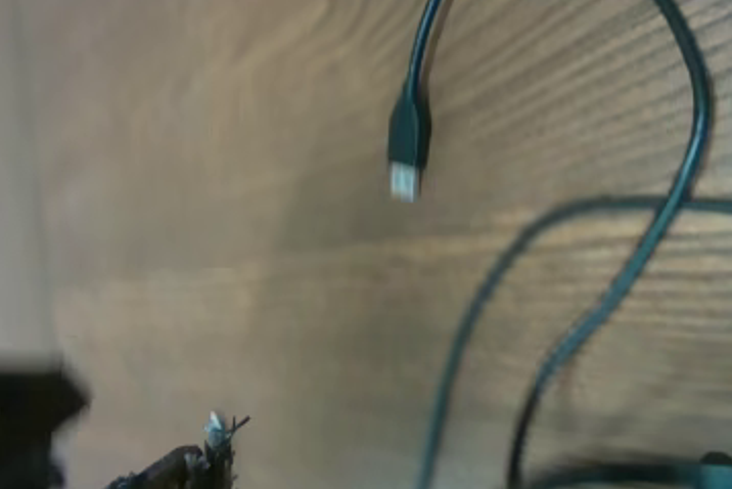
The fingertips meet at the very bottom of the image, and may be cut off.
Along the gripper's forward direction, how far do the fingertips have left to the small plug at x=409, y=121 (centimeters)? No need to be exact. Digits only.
20
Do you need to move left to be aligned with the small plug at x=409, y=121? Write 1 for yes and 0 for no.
1
